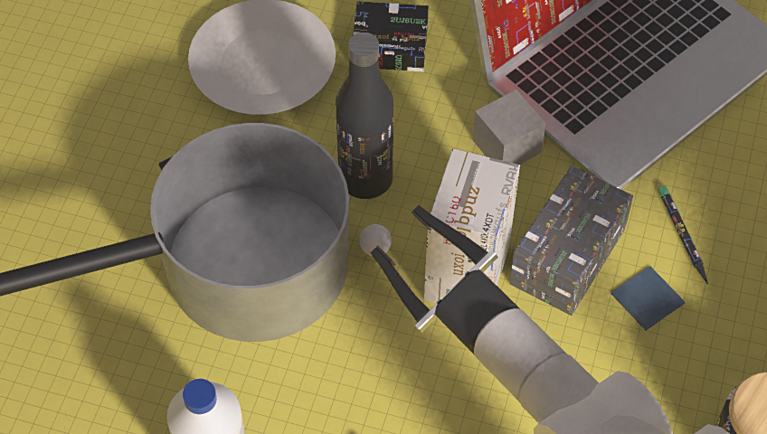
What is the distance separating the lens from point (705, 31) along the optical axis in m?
1.81

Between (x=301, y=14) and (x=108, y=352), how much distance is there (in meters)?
0.48

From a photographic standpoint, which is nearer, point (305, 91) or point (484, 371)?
point (484, 371)

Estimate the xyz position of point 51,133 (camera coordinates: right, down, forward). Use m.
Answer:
(-0.375, -0.094, 1.745)

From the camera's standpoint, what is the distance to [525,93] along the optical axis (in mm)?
1761

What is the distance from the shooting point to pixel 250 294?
4.964 ft

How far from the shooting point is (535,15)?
5.804 feet

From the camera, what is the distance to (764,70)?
70.06 inches

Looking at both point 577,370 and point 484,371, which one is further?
point 484,371

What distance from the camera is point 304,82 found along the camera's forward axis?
1772mm

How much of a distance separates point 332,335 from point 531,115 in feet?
1.08

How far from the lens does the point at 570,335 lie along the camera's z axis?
160.5 centimetres

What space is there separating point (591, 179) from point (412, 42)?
287 millimetres

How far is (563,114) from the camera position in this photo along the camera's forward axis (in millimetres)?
1744

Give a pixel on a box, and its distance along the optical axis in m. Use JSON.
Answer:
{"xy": [395, 33], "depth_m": 1.786}

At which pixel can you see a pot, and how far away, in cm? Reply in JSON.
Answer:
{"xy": [236, 233], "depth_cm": 166.8}

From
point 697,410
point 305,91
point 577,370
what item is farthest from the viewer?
point 305,91

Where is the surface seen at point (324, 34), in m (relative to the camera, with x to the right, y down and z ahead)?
(-0.069, -0.213, 1.804)

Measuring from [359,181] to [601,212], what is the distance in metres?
0.26
